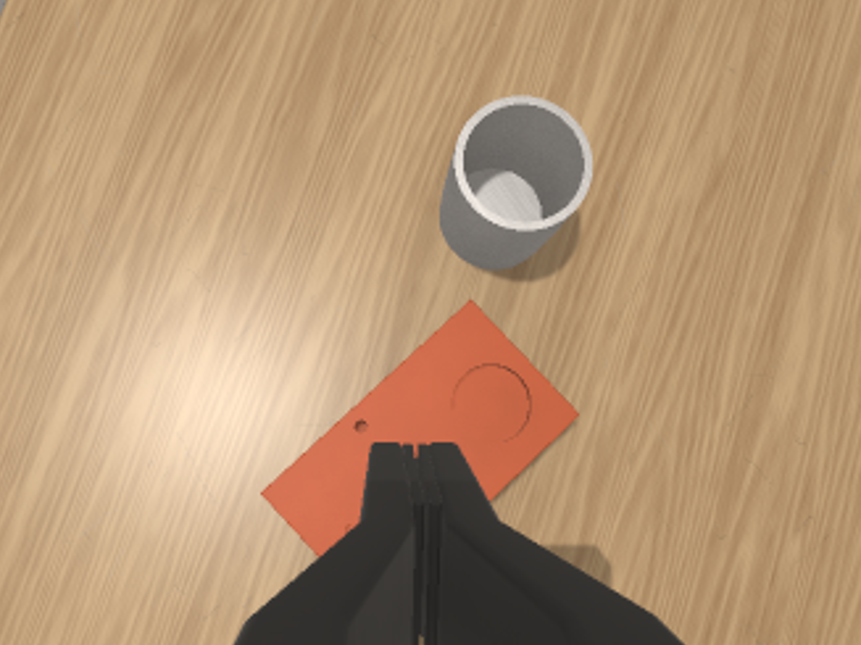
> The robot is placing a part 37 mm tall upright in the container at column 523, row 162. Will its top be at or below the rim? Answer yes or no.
Yes
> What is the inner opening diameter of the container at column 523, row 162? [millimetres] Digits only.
46
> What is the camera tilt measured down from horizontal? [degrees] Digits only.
78
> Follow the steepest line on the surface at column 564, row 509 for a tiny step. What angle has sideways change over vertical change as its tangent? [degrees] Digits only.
90
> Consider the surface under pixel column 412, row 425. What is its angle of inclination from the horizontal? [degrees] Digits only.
0
